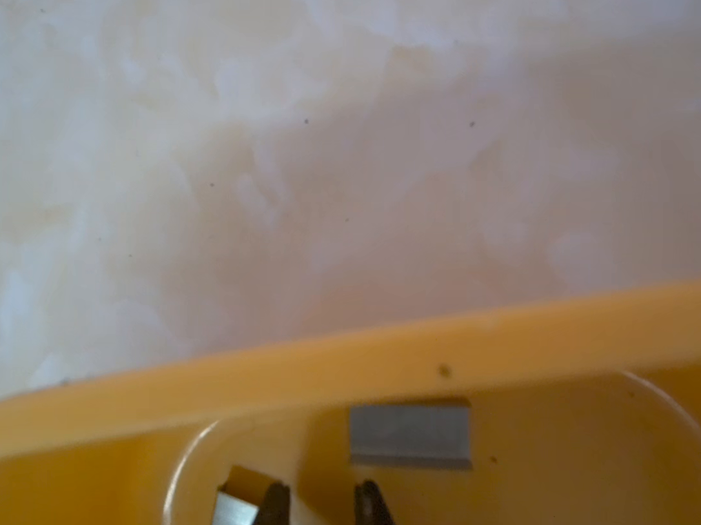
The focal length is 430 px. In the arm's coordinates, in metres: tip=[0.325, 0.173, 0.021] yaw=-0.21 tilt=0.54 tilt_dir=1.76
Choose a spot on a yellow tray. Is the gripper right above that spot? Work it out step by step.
Yellow tray: at (698, 488)
Going straight down, the gripper lands at: (322, 486)
Gap right in the picture ~ 0.077 m
Gap up in the picture ~ 0.007 m
Picture right, in the arm's axes = (cos(yaw), sin(yaw)) = (cos(-0.21), sin(-0.21)) = (0.978, -0.208)
Picture up, in the arm's axes = (-sin(yaw), cos(yaw)) = (0.208, 0.978)
Move = gap right * picture right + gap up * picture up = 0.077 * (0.978, -0.208) + 0.007 * (0.208, 0.978) = (0.077, -0.009) m
Target = tip + move = (0.325, 0.173) + (0.077, -0.009) = (0.402, 0.164) m
Distance to move = sqrt(0.077**2 + (-0.009)**2) = 0.078 m
Lined up (within 0.02 m)? 0.078 >= 0.02, so no
